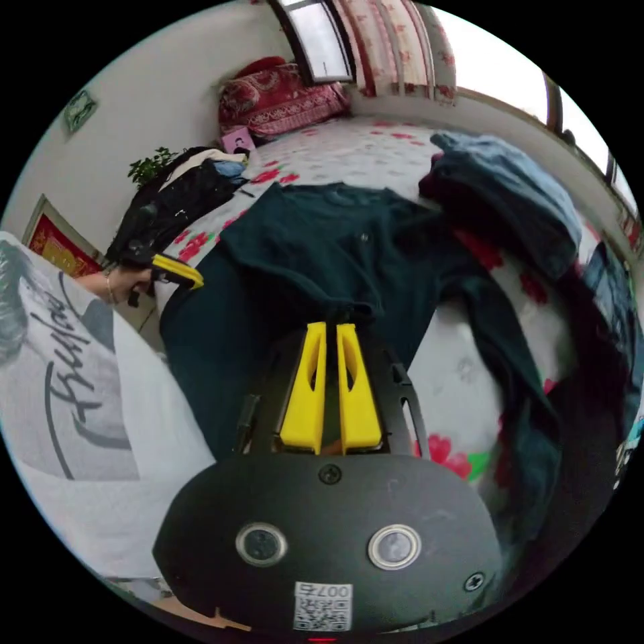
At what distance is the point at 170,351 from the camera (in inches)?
12.24

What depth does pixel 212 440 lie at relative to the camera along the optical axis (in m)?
0.23

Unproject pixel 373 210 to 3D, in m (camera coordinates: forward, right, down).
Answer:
(0.338, 0.104, -0.244)

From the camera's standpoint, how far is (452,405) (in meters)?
0.19

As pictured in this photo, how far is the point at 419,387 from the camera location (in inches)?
8.24

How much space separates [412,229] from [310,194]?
29.5 centimetres

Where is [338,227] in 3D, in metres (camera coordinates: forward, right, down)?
(0.336, 0.029, -0.197)

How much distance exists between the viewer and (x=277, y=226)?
362 millimetres

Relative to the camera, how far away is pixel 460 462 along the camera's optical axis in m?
0.16

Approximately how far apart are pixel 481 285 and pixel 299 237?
1.038 feet

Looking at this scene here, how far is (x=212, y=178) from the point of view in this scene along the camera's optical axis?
529mm

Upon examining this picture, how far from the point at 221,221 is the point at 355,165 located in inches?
18.72

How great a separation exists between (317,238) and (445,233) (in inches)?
9.73

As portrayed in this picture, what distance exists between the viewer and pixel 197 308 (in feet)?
1.06

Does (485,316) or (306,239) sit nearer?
(485,316)

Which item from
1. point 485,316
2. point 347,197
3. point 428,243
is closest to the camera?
point 485,316

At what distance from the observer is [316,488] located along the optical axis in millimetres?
41

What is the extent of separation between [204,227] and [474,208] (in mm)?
740

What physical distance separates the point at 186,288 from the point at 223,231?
0.17 meters

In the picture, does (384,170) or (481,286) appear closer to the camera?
(481,286)

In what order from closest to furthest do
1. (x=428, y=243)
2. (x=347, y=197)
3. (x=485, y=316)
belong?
(x=485, y=316)
(x=428, y=243)
(x=347, y=197)

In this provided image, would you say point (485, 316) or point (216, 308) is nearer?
point (485, 316)

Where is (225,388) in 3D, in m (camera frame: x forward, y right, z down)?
(0.254, -0.148, 0.090)
